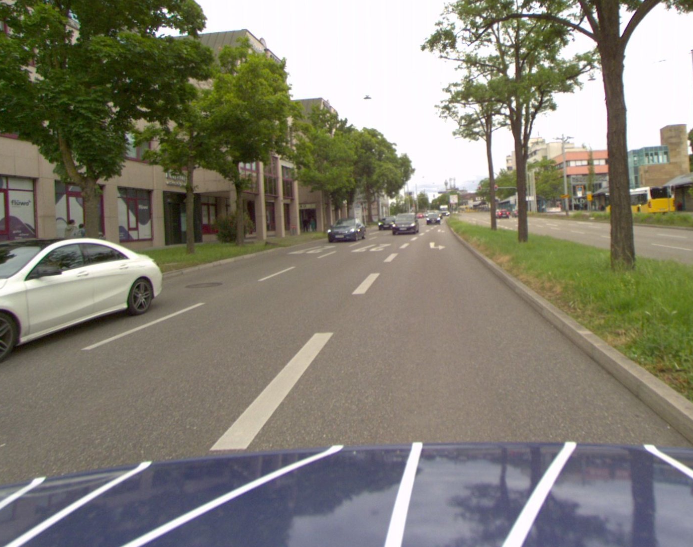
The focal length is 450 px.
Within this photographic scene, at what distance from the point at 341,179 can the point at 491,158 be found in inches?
580

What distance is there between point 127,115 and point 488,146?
17630 millimetres

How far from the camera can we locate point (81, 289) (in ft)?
24.1

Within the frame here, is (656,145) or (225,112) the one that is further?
(656,145)

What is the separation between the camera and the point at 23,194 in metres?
21.3

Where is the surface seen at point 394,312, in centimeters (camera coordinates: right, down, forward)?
(91, 66, 792)

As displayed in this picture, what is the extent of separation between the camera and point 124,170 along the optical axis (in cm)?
1432

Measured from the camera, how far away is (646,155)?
55.0m

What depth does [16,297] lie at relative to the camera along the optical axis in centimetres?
643

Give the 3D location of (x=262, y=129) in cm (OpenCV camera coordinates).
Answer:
(-381, -690, 2193)

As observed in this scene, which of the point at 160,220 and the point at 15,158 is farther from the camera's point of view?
the point at 160,220

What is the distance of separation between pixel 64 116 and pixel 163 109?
156 inches

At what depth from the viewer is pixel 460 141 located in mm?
25523

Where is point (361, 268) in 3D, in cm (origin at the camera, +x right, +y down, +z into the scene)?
(61, -18, 1459)

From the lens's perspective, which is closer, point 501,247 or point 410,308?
point 410,308

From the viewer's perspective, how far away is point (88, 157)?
13.4 metres

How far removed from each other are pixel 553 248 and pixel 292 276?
853cm

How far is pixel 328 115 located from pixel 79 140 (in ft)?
117

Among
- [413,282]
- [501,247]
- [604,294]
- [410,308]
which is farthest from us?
[501,247]

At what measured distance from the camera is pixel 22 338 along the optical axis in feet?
21.2

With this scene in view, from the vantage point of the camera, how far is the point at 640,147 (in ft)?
186

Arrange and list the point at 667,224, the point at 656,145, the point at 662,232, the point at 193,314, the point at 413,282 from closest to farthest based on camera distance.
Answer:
1. the point at 193,314
2. the point at 413,282
3. the point at 662,232
4. the point at 667,224
5. the point at 656,145

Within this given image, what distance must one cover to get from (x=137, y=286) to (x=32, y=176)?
16.6m
